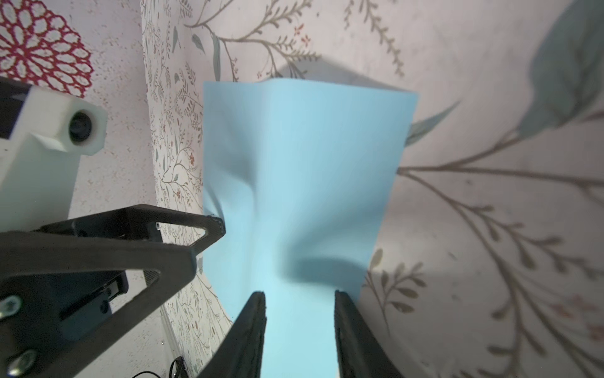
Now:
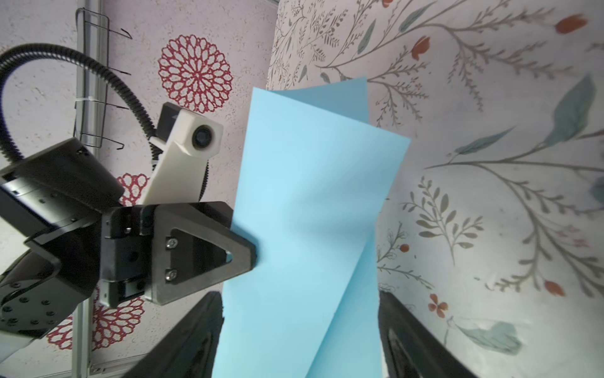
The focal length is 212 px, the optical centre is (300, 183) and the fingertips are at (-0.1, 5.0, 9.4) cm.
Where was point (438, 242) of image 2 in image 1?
[364, 297]
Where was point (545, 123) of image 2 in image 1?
[516, 89]
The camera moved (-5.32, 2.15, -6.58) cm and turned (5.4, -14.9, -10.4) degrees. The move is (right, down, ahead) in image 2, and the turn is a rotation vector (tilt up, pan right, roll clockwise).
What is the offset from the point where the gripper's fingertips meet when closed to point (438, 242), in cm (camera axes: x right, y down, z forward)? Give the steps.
Same point in image 1: (364, 297)
Lens distortion: small
Without the rotation = (364, 297) rotated by (-5.4, 14.9, 10.4) degrees = (408, 357)
Disparity in y = 357 - 242 = 115 px
Pixels from centre = 357 - 183 = 174 px
Depth = (focal length · move down - pixels from centre · move ahead) / disparity = (212 · 2.15 - 174 · (-6.58)) / 115 = (455.8 - (-1144.92)) / 115 = 1600.72 / 115 = 13.9 cm
Right of the camera ≈ 9.1 cm
Down from the camera ≈ 3.6 cm
From the fingertips = (right, down, depth) - fingertips = (9.1, 3.6, 13.9) - (-0.1, 5.0, 9.4) = (9.2, -1.4, 4.5) cm
Would the fingertips close on that exact spot? no
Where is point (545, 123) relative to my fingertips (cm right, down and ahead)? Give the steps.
Same point in image 1: (516, 89)
Lens distortion: small
Without the rotation = (516, 89) rotated by (-5.4, 14.9, 10.4) degrees = (680, 139)
Disparity in x = 680 - 545 = 135 px
Pixels from centre = 680 - 300 = 380 px
Depth = (focal length · move right - pixels from centre · move ahead) / disparity = (212 · (-5.32) - 380 · (-6.58)) / 135 = (-1127.84 - (-2500.4)) / 135 = 1372.56 / 135 = 10.2 cm
Right of the camera ≈ 11.9 cm
Down from the camera ≈ -2.7 cm
From the fingertips = (right, down, depth) - fingertips = (11.9, -2.7, 10.2) - (-0.1, 5.0, 9.4) = (12.0, -7.7, 0.8) cm
Would the fingertips close on that exact spot? no
